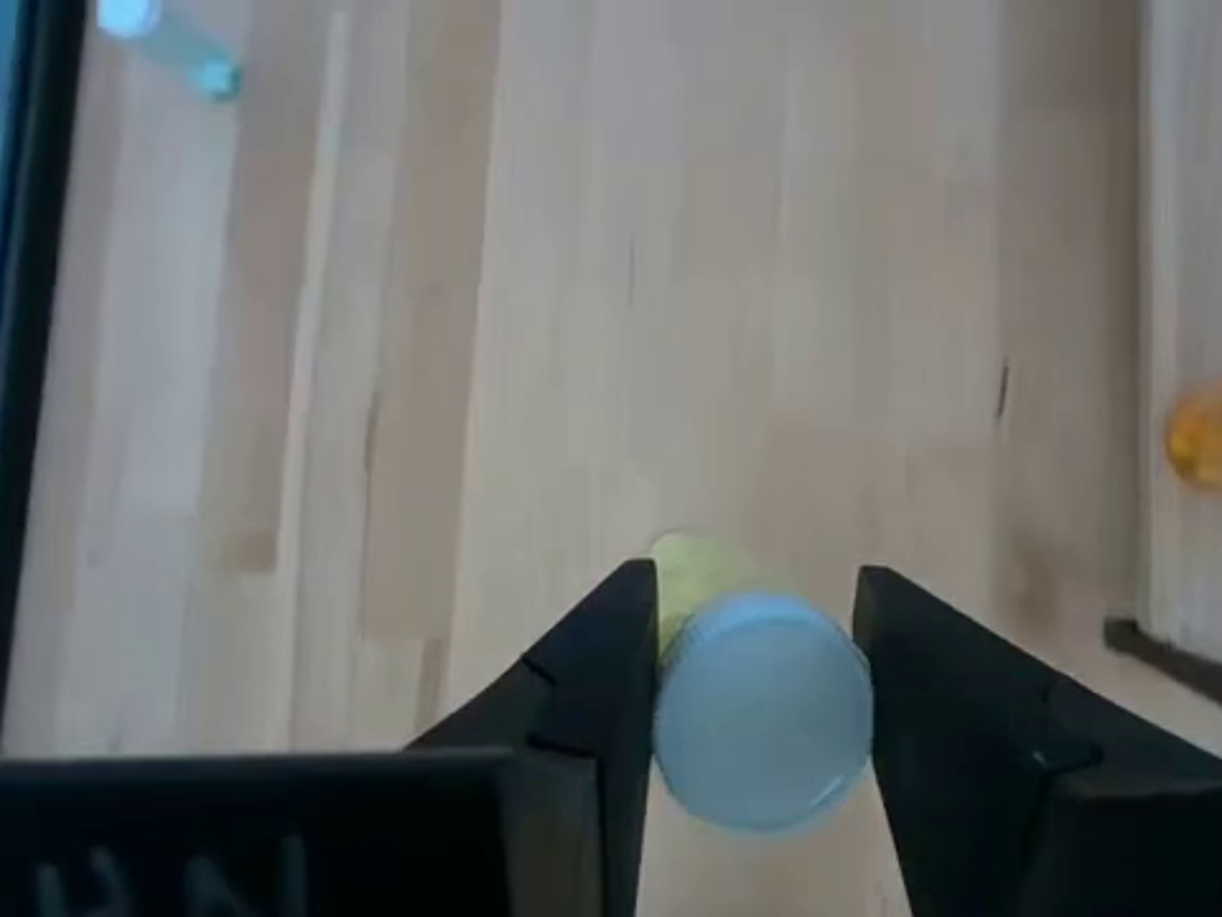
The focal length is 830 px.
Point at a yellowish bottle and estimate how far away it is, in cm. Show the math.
Position in the image: (757, 704)
Edges: (659, 684), (868, 682)
Size in the image = √((868 − 659)² + (684 − 682)²) = 209 px
Real size ≈ 2.3 cm
Distance = focal length × real size / size in the image = 830 × 2.3 / 209 = 9.1 cm
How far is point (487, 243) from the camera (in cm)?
39.3
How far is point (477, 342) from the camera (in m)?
0.389
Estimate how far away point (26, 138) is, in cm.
42.6
